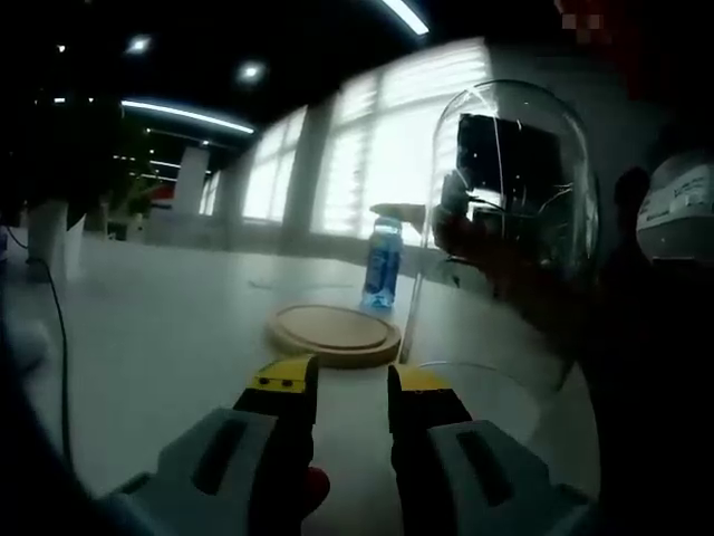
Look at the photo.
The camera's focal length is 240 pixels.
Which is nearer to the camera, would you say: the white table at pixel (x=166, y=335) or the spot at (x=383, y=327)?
white table at pixel (x=166, y=335)
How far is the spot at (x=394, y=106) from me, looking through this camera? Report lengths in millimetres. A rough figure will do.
1709
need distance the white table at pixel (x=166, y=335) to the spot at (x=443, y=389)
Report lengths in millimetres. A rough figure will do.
269
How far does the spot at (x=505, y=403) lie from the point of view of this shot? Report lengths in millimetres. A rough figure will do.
161
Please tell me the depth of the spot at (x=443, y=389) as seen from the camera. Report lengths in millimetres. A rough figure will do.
90
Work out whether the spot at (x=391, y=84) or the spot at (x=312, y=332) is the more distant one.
spot at (x=391, y=84)
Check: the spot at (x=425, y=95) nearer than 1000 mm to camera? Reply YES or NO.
NO
